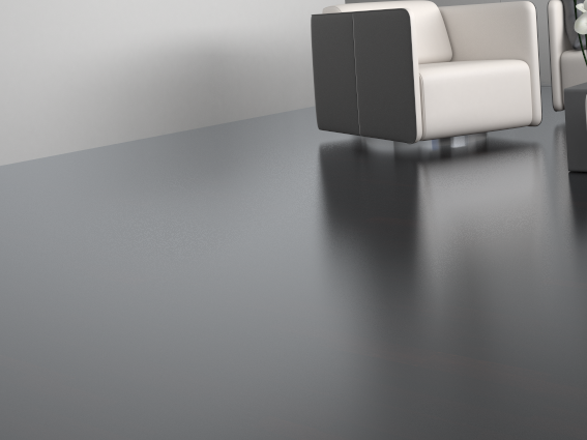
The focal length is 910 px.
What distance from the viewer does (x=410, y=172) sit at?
369cm

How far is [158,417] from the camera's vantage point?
1.57 m

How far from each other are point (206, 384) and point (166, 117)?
3897 mm

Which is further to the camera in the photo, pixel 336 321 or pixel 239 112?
pixel 239 112

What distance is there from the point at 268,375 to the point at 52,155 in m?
3.36

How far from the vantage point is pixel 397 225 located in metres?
2.81

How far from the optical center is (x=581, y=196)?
307cm

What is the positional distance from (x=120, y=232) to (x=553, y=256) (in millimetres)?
1310

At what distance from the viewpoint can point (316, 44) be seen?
4697 millimetres

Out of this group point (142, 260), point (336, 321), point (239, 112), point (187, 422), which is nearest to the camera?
point (187, 422)

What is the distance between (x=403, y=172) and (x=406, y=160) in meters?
0.29

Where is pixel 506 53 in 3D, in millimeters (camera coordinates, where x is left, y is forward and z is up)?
(-1059, 4489, 817)

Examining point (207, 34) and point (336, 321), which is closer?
point (336, 321)

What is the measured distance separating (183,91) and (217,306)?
3583mm

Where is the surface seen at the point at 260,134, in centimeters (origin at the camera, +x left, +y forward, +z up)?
(19, 520, 48)

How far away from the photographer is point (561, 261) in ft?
7.67

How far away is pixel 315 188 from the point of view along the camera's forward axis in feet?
11.3

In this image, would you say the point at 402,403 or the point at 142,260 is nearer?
the point at 402,403

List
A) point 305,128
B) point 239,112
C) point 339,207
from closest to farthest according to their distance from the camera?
point 339,207
point 305,128
point 239,112

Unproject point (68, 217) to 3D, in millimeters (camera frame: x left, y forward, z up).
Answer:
(776, 3180, 6)

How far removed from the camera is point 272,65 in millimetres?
6222

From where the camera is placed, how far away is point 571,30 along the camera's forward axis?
16.1ft

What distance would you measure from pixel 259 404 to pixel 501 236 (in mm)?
1220
